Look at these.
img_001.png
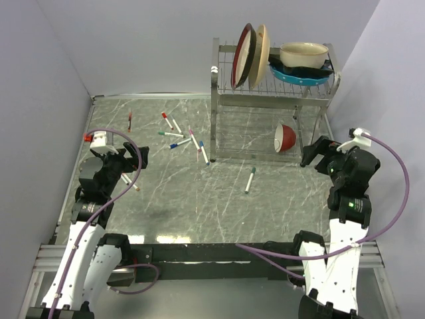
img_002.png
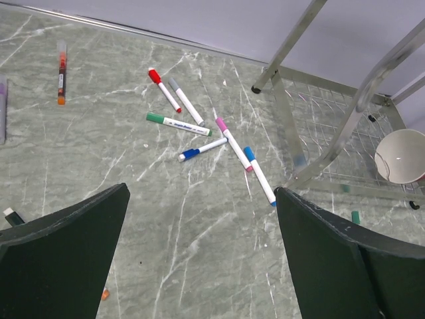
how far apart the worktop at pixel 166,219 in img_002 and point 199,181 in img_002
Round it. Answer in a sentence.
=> The real-world distance between the worktop at pixel 166,219 in img_002 and point 199,181 in img_002 is approximately 9 centimeters.
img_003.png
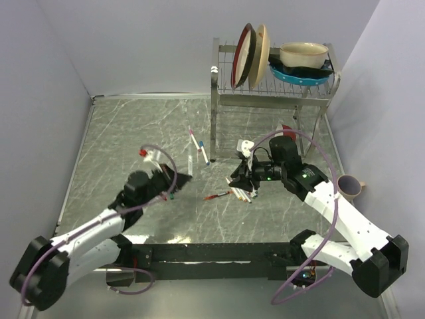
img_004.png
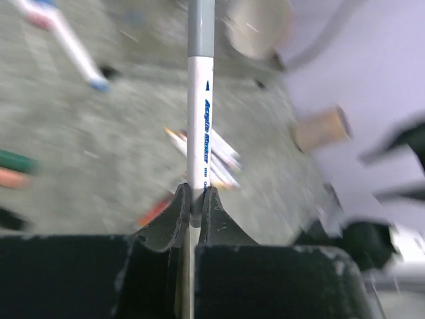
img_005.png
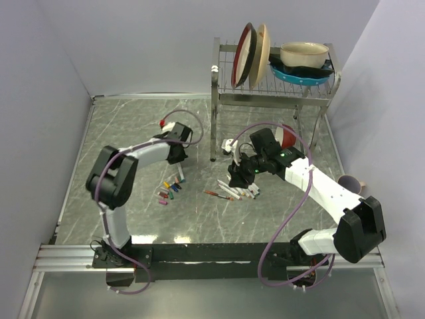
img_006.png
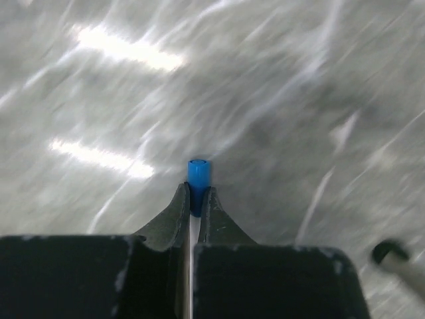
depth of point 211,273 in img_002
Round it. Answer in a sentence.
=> The z-distance from the camera to point 211,273 in img_002 is 37 centimeters.
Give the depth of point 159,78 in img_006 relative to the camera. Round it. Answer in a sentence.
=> The camera sees point 159,78 in img_006 at a depth of 14 centimeters.
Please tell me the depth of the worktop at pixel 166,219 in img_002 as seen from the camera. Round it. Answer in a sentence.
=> The distance from the camera to the worktop at pixel 166,219 in img_002 comes out to 39 centimeters.
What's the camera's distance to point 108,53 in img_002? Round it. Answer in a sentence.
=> The picture puts point 108,53 in img_002 at a depth of 51 centimeters.
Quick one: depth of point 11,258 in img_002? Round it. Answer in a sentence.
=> The camera sees point 11,258 in img_002 at a depth of 6 centimeters.
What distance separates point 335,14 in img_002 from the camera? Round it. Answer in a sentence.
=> Point 335,14 in img_002 lies at roughly 60 centimeters from the camera.
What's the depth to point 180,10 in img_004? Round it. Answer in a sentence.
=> Point 180,10 in img_004 is at a depth of 44 centimeters.
